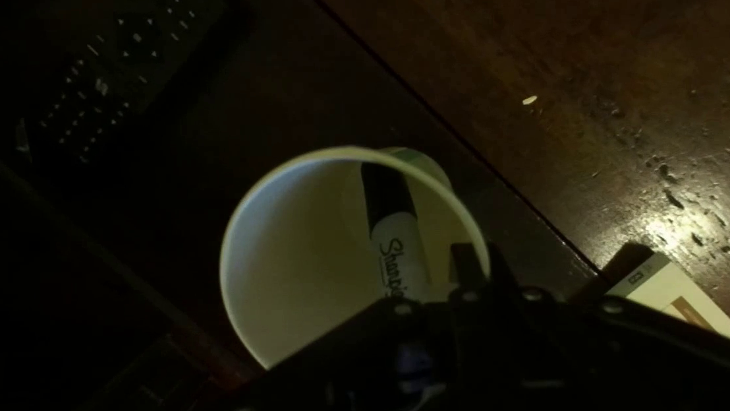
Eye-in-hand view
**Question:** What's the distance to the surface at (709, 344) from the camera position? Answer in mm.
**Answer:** 101

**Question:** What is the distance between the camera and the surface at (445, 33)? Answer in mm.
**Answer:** 286

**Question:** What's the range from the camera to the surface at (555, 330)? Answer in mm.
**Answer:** 102

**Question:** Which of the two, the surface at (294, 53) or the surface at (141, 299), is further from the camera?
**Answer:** surface at (141, 299)

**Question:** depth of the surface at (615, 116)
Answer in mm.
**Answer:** 282

